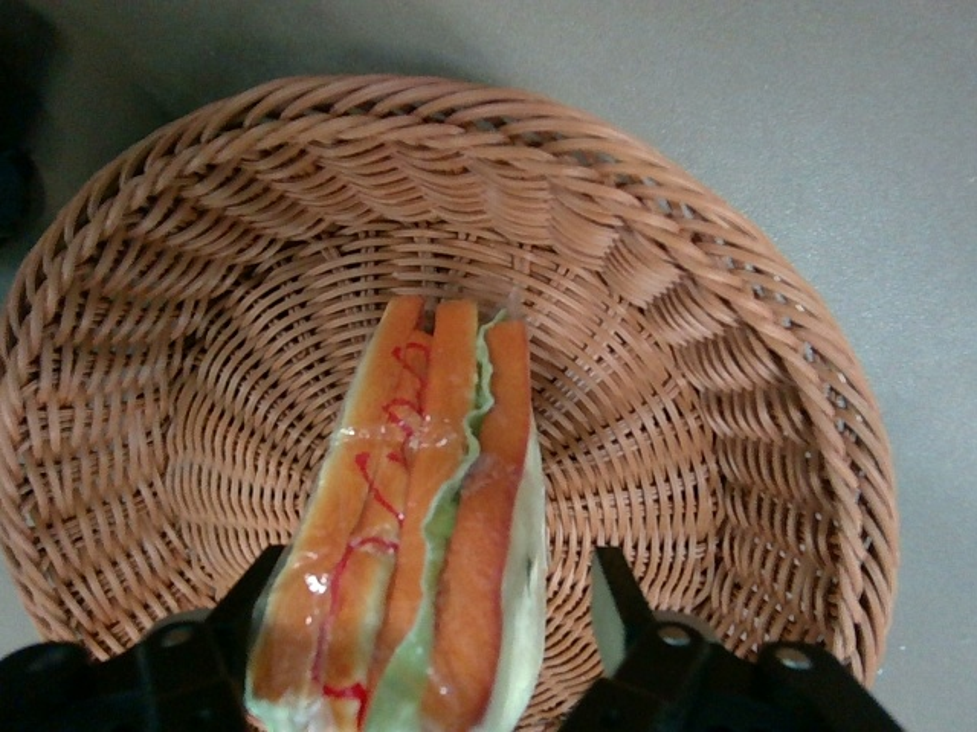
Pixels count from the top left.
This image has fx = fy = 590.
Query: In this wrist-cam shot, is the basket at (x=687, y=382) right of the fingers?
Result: Yes
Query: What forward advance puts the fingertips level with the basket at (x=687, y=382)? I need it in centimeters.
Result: 4.3
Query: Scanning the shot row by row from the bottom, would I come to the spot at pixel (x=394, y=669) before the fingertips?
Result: Yes
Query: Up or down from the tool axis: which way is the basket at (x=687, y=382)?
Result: up
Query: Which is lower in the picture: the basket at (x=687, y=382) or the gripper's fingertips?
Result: The gripper's fingertips
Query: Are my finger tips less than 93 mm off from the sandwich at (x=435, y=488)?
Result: Yes
